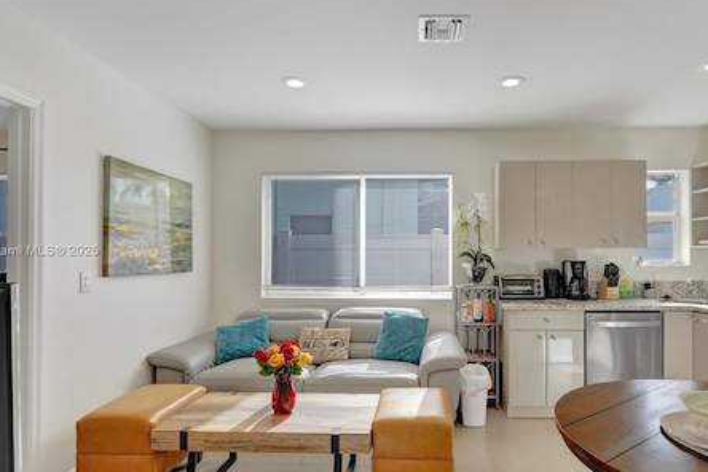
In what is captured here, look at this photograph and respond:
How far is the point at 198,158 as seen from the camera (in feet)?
14.3

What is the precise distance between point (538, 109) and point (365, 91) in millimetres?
1472

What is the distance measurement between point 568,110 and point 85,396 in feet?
13.3

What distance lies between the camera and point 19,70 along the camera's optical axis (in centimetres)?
253

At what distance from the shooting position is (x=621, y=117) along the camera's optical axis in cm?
378

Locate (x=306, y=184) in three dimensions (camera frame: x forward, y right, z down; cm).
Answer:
(462, -45, -52)

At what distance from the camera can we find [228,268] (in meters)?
4.61

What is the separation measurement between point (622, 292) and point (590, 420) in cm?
344

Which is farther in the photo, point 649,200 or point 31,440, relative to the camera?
point 649,200

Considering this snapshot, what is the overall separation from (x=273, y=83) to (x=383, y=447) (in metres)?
2.52

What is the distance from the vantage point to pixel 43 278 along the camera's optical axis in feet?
8.59

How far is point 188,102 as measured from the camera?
3837 mm

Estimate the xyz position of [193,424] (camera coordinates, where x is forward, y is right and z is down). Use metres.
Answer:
(2.43, -0.83, 1.00)

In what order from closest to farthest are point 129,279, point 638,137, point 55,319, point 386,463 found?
point 386,463 < point 55,319 < point 129,279 < point 638,137

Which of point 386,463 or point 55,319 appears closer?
point 386,463

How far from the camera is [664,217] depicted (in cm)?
407

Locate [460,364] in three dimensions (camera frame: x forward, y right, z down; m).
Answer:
(3.18, 0.79, 0.95)

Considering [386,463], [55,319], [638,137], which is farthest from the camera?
[638,137]

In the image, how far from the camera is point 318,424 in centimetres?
237

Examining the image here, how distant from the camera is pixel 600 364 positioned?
3442mm

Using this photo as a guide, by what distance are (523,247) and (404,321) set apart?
128cm

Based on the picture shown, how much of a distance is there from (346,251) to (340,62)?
2.03 meters
